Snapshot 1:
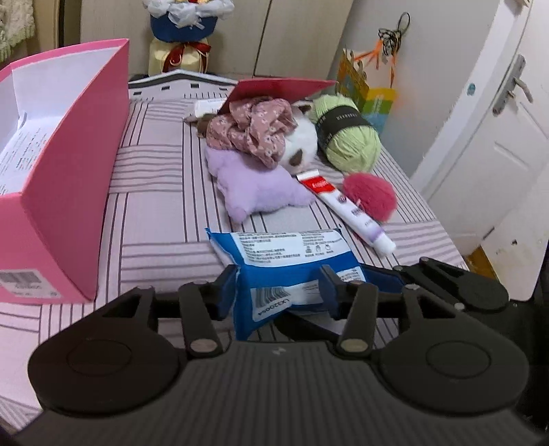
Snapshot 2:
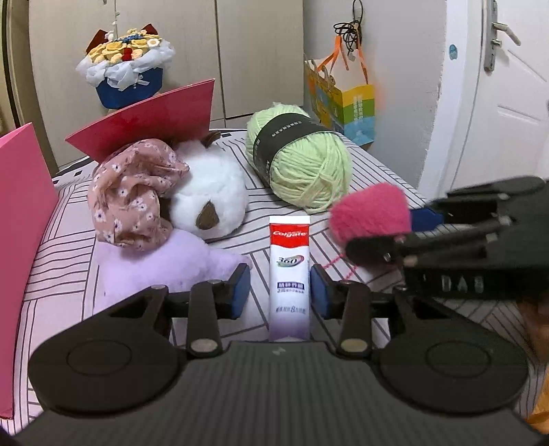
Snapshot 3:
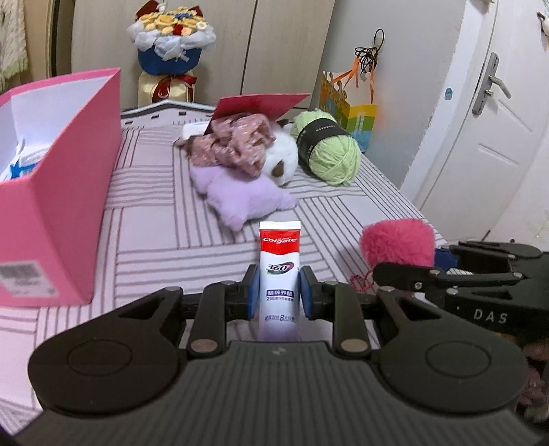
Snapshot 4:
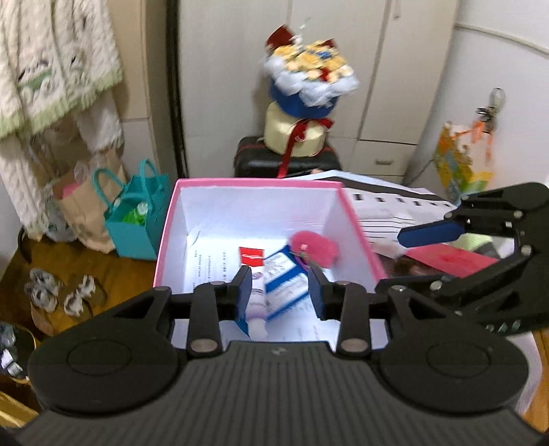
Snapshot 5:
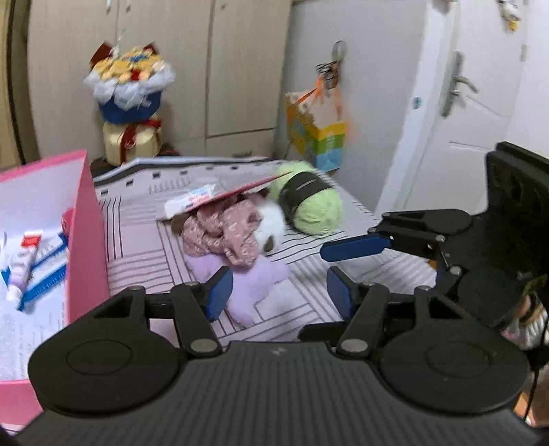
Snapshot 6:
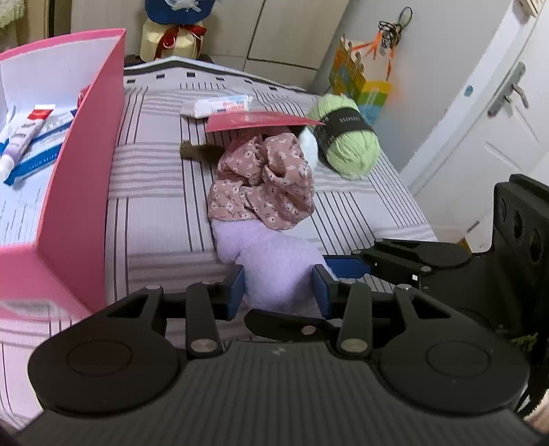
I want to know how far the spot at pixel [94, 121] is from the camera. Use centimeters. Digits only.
14.2
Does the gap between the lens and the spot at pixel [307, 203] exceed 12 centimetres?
yes
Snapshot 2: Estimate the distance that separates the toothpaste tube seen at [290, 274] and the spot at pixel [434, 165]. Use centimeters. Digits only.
57.3
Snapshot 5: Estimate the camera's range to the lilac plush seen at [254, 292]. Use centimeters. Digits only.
23.1
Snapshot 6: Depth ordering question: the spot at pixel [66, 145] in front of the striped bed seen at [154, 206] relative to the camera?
yes
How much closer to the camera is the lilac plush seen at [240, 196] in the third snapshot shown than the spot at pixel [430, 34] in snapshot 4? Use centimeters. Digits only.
48.0
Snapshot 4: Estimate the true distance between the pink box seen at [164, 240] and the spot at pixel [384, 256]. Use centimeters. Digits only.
31.6
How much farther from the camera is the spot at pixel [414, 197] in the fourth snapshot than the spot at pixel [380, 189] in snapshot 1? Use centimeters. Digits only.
28.5
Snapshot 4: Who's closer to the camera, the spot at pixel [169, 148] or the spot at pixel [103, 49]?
spot at pixel [103, 49]
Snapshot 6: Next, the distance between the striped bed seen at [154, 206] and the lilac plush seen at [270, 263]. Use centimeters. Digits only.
12.8
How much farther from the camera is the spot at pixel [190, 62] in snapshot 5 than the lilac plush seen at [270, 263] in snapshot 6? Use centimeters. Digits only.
64.4
